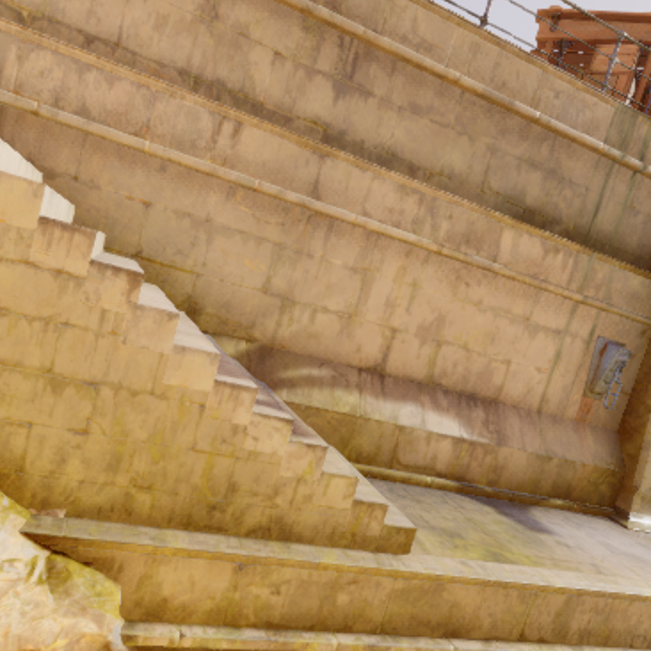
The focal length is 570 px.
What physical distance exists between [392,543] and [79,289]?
11.0 feet

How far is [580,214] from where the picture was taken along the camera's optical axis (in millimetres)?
8623

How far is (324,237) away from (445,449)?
3268 millimetres

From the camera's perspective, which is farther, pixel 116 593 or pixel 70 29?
pixel 70 29

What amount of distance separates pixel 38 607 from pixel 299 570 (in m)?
1.92

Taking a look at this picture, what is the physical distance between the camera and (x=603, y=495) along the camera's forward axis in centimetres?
880

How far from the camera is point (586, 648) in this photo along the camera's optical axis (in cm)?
569

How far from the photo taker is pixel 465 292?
7.92 metres

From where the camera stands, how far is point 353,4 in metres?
7.07

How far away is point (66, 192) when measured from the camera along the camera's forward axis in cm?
610

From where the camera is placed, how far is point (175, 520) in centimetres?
426

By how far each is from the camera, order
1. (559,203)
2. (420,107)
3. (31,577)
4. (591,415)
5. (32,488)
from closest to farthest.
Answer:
1. (31,577)
2. (32,488)
3. (420,107)
4. (559,203)
5. (591,415)

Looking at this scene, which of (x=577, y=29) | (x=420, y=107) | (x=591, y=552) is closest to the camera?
(x=591, y=552)

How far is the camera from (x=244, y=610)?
4373 mm

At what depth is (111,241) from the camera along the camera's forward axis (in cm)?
631

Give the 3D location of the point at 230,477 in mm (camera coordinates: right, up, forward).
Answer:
(-747, -1201, 4366)

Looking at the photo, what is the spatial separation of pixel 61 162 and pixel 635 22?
31.5 feet

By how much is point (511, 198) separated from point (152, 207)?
489cm

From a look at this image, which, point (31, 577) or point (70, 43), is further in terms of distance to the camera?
point (70, 43)

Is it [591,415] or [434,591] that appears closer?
[434,591]

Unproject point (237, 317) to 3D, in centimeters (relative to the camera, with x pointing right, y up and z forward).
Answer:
(-107, 8, 690)

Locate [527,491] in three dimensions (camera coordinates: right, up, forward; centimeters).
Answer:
(296, -247, 827)

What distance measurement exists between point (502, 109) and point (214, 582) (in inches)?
272
